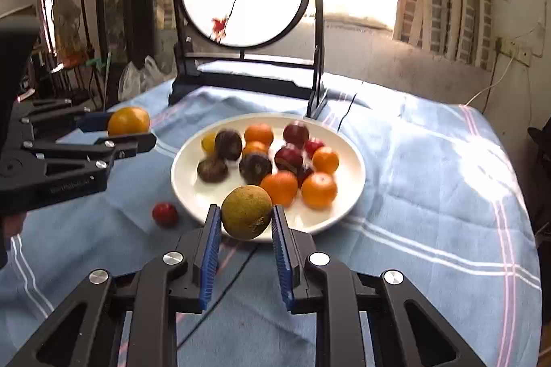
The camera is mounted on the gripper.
Which side of the motion-blurred dark fruit seen at [228, 144], left or right in the camera view, faces away from the orange seen at [318, 188]?
Answer:
left
Is it wrong to say that the motion-blurred dark fruit seen at [228, 144] sits left of the orange seen at [318, 188] from the camera's point of view?
Answer:
no
